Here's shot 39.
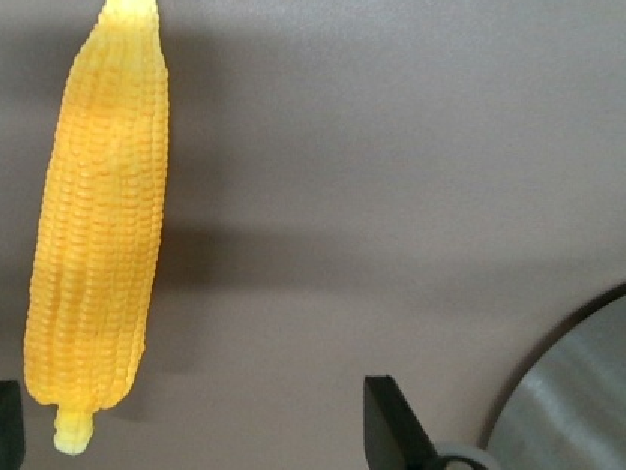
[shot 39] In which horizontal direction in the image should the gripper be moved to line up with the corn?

Left

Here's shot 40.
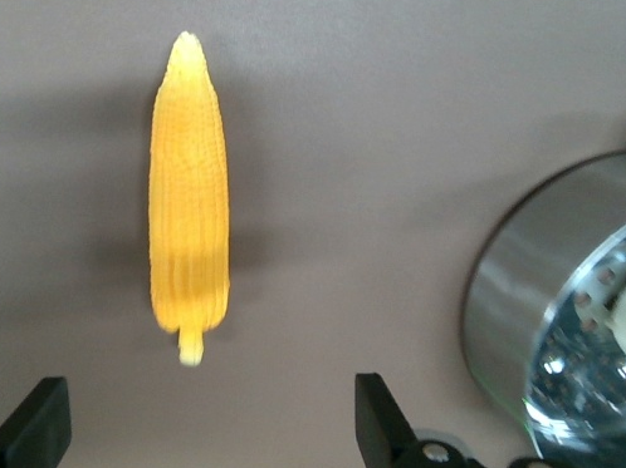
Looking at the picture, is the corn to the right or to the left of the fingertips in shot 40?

Left

